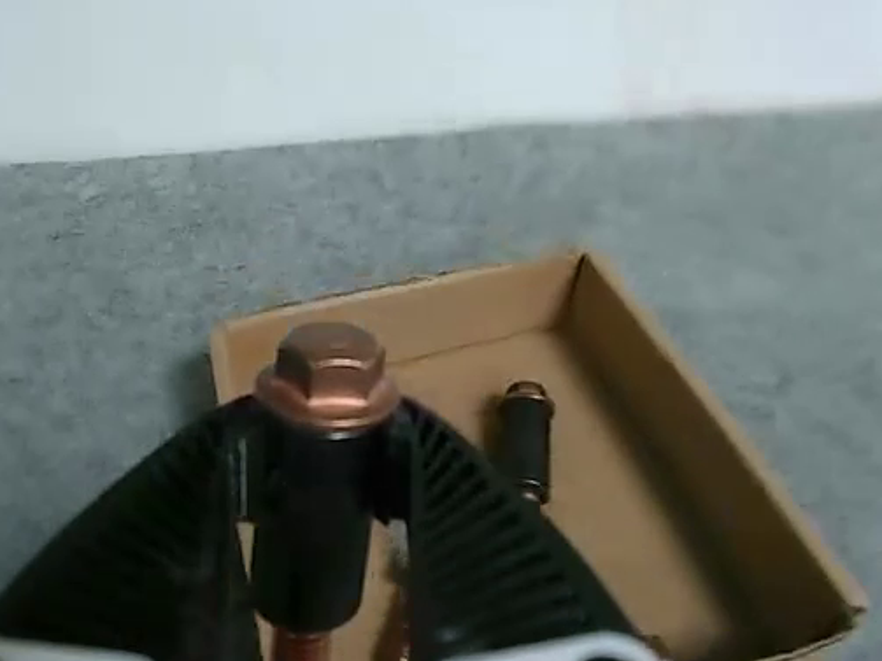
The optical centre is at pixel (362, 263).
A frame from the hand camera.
(1) What translation vector, in inches, points from the camera to the copper bolt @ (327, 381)? Axes: x right, y down, z forward.
Solution: (-0.2, 0.6, 4.2)
